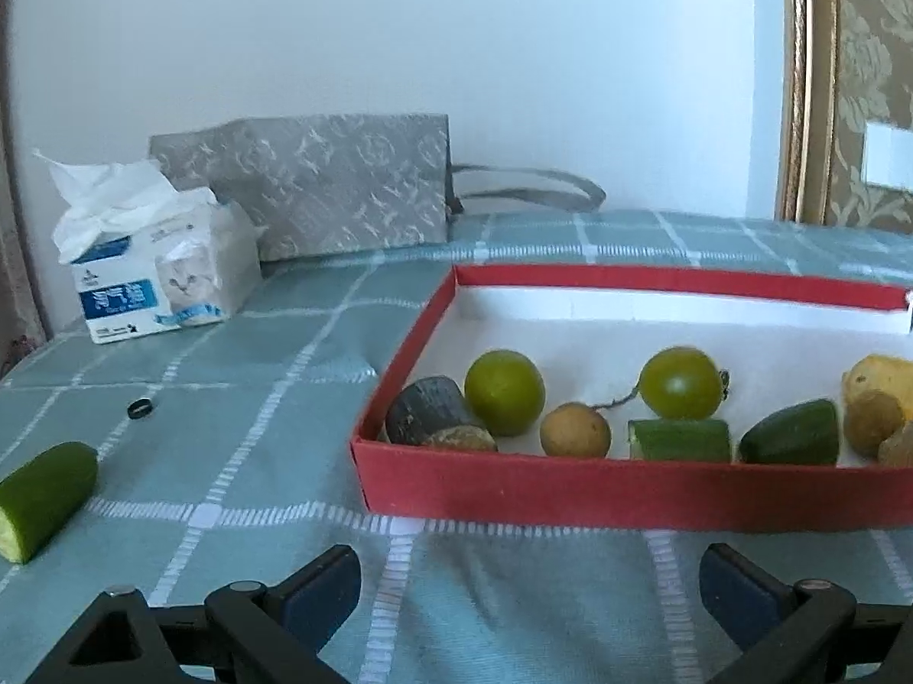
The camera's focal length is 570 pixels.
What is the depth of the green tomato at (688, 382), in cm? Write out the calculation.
True size ≈ 3.8 cm
Opposite edges: (638, 382), (724, 382)
Size in pixels = 724 - 638 = 86 px
Depth = focal length · true size / size in pixels = 570 · 3.8 / 86 = 25.2 cm
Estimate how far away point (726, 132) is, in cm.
71.7
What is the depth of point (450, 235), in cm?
51.7
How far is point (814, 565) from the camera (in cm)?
18.2
